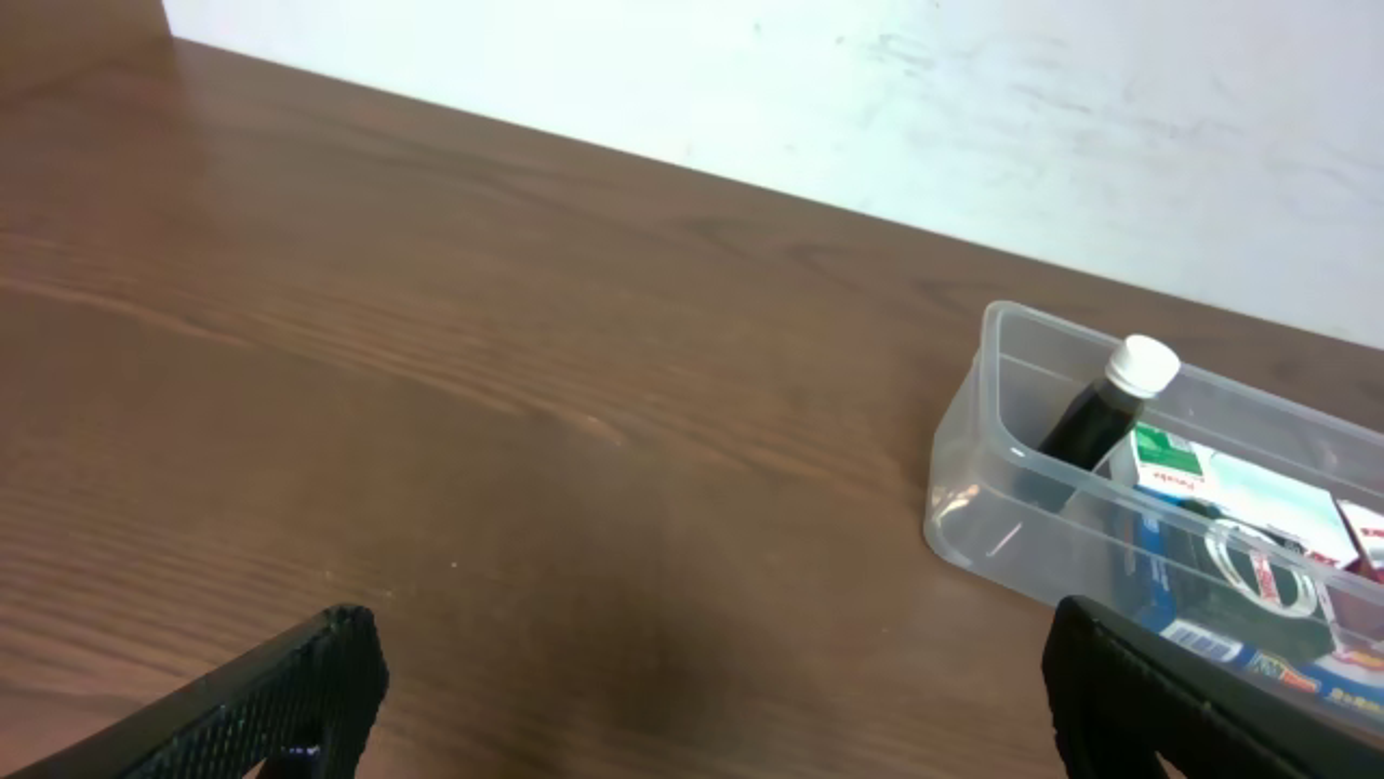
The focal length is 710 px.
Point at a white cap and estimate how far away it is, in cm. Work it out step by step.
Pixel: (1147, 366)
Opposite edges: (1116, 349), (1168, 384)
Apparent span = √((1168 − 1116)² + (384 − 349)²) = 63 px
Physical span ≈ 3.0 cm
Distance from the camera = focal length × physical span / apparent span = 710 × 3.0 / 63 = 33.8 cm
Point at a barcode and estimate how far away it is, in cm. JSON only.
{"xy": [1227, 648], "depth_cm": 35.4}
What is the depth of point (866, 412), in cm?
46.6
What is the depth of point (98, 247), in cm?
43.0
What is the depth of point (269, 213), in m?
0.490
